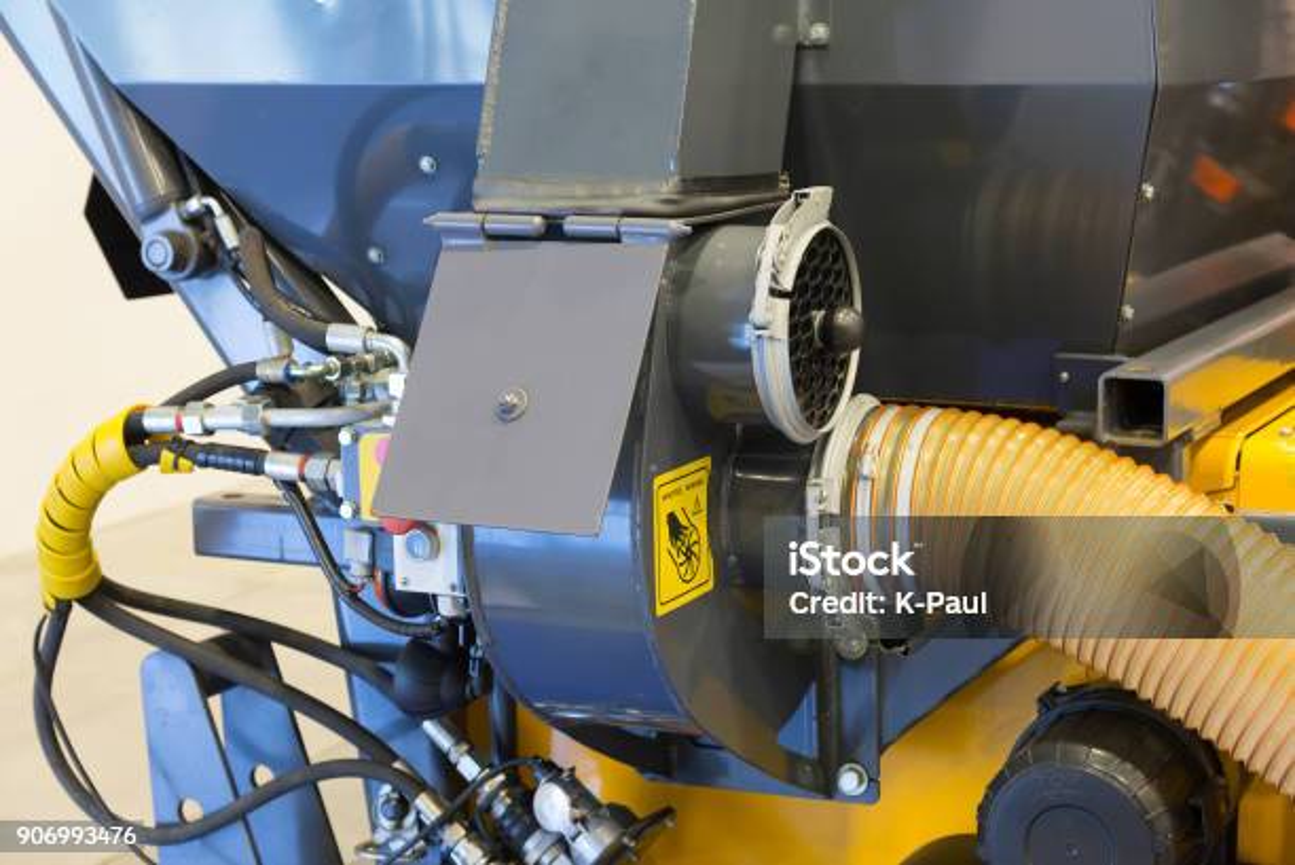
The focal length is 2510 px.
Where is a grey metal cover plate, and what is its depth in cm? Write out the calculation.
Location: (534, 354)
Edges: (449, 521), (599, 244)
Span in pixels = √((599 − 449)² + (521 − 244)²) = 315 px
Actual span ≈ 20.3 cm
Depth = focal length × actual span / span in pixels = 2510 × 20.3 / 315 = 161.8 cm
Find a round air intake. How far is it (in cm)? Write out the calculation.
Location: (805, 320)
Edges: (803, 443), (809, 191)
Span in pixels = √((809 − 803)² + (443 − 191)²) = 252 px
Actual span ≈ 17.0 cm
Depth = focal length × actual span / span in pixels = 2510 × 17.0 / 252 = 169.3 cm
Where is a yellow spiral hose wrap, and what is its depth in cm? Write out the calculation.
Location: (79, 510)
Edges: (49, 603), (128, 409)
Span in pixels = √((128 − 49)² + (603 − 409)²) = 209 px
Actual span ≈ 17.6 cm
Depth = focal length × actual span / span in pixels = 2510 × 17.6 / 209 = 211.4 cm
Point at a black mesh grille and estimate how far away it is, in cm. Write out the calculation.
Location: (803, 341)
Edges: (813, 426), (824, 231)
Span in pixels = √((824 − 813)² + (426 − 231)²) = 195 px
Actual span ≈ 13.3 cm
Depth = focal length × actual span / span in pixels = 2510 × 13.3 / 195 = 171.2 cm
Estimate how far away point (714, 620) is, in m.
1.756
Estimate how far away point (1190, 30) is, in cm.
175.9
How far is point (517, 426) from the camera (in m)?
1.597
